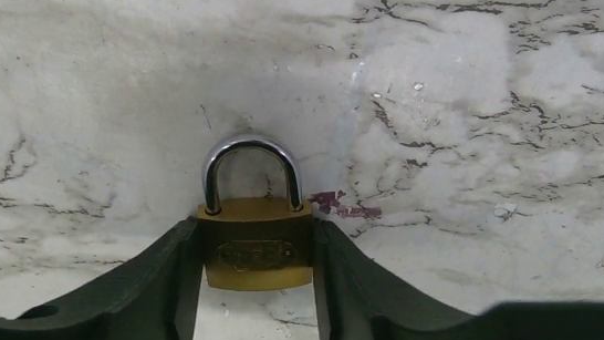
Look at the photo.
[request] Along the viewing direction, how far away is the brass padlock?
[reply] It's about 13.8 centimeters away.
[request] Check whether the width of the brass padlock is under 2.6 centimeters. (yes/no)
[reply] no
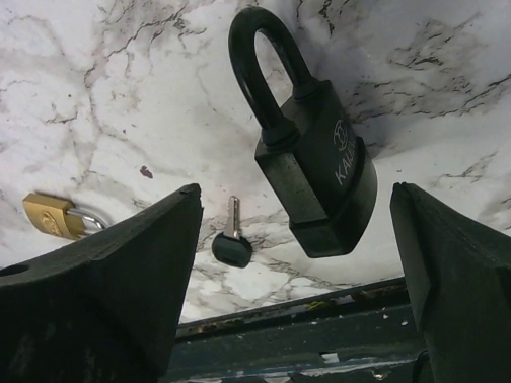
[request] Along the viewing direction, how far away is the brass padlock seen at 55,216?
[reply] It's about 26.9 centimeters away.
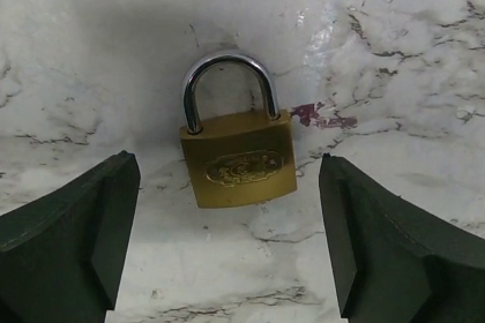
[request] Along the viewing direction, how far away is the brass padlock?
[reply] It's about 15.1 centimeters away.
